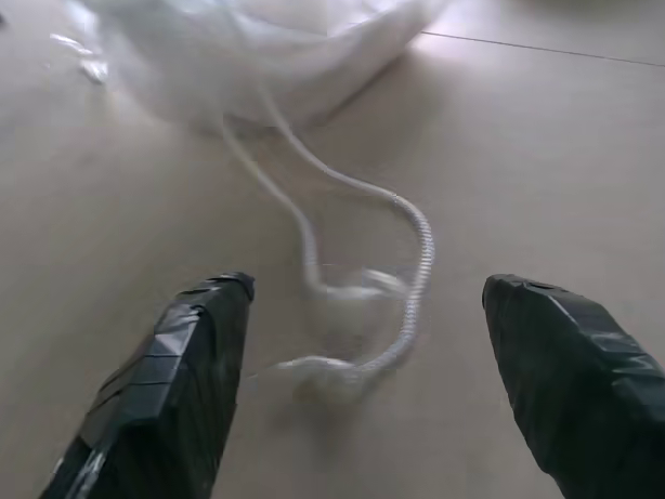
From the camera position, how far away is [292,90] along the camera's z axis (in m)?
0.211

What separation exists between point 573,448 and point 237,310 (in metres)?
0.064

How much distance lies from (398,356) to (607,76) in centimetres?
20.8

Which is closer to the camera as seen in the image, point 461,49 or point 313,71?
point 313,71

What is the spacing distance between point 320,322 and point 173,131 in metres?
0.159

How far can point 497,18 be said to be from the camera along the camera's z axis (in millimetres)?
293

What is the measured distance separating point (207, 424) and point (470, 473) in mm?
69

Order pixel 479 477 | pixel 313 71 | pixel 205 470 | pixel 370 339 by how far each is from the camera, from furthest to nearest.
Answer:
pixel 313 71, pixel 370 339, pixel 479 477, pixel 205 470

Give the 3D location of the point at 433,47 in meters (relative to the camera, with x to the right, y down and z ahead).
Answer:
(0.065, -0.130, 0.274)

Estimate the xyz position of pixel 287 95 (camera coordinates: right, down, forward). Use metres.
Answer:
(-0.022, -0.077, 0.211)

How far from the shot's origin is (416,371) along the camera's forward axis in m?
0.129

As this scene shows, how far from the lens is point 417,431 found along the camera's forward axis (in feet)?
0.382

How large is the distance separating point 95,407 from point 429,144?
18.5 cm

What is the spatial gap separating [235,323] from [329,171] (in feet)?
0.413

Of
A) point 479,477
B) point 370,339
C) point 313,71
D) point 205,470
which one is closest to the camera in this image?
point 205,470

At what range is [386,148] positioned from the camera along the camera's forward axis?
20.8cm

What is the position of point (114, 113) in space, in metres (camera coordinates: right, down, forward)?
(-0.139, -0.087, 0.265)

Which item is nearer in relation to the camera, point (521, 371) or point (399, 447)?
point (521, 371)

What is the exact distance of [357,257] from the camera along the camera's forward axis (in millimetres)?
164

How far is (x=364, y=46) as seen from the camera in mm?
228

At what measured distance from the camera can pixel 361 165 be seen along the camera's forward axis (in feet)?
0.661

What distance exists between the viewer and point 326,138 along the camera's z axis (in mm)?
218

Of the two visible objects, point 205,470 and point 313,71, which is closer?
point 205,470
